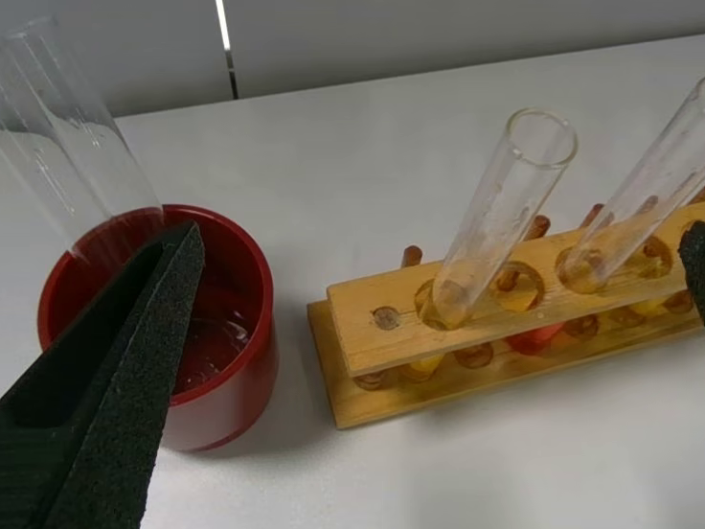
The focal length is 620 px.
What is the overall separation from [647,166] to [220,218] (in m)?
0.153

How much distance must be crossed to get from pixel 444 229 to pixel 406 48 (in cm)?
13.5

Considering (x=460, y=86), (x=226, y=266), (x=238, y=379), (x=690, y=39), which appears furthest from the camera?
(x=690, y=39)

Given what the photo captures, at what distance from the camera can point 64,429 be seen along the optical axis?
0.076 meters

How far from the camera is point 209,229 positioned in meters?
0.249

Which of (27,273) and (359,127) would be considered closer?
(27,273)

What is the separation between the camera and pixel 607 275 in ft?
0.745

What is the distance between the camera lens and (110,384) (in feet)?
0.270

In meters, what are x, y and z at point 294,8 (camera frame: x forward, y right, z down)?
(0.359, -0.033, -0.149)

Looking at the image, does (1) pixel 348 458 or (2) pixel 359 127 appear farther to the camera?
(2) pixel 359 127

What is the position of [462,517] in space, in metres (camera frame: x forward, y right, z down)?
(0.278, 0.050, 0.115)

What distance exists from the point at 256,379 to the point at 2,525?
7.21 inches

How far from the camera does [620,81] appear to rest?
1.368 ft

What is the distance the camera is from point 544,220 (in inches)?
10.77

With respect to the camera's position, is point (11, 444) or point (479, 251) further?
point (479, 251)

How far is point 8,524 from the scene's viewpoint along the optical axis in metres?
0.066

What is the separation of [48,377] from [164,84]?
334mm

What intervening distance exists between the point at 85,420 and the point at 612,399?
28.7 centimetres

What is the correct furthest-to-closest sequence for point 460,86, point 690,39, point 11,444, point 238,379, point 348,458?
1. point 690,39
2. point 460,86
3. point 348,458
4. point 238,379
5. point 11,444

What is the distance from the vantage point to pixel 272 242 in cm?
34.6

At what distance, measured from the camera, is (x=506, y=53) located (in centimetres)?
43.2

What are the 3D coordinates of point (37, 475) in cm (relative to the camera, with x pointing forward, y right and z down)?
(7.1, -3.5, 2.3)

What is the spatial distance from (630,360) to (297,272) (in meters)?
0.183
